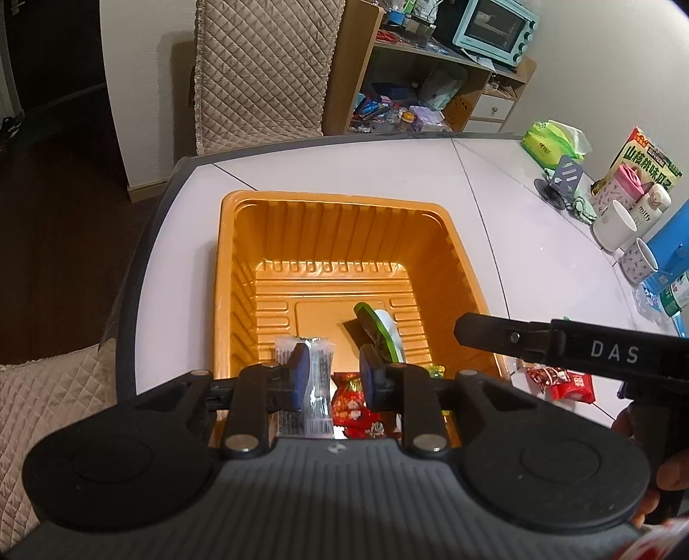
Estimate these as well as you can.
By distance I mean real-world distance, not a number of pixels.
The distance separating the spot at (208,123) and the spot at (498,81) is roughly 1.23 m.
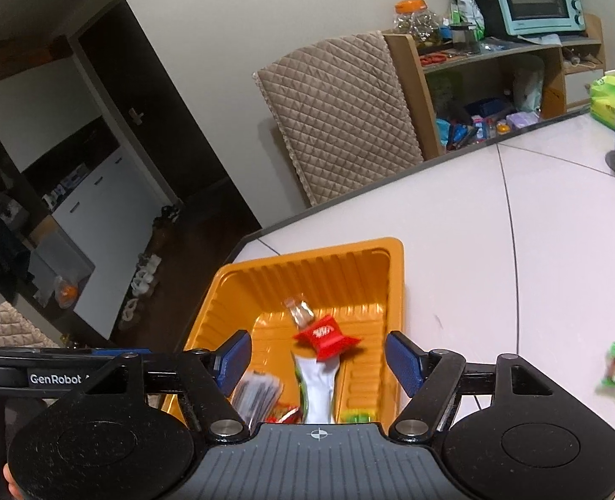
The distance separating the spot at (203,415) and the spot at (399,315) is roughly 0.19 m.
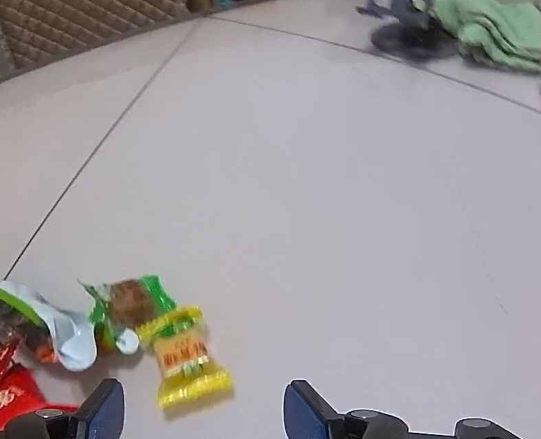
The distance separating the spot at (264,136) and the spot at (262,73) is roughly 0.10 m.
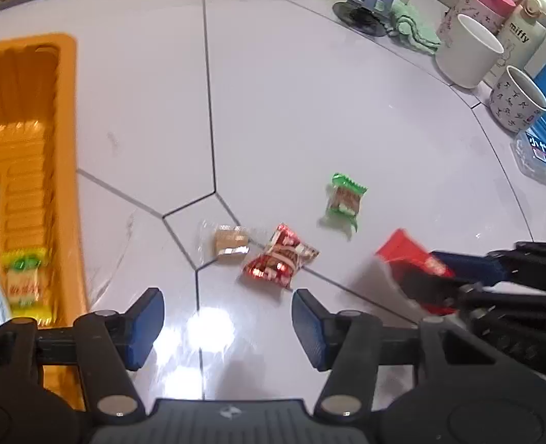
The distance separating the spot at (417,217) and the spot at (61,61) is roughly 0.31 m.
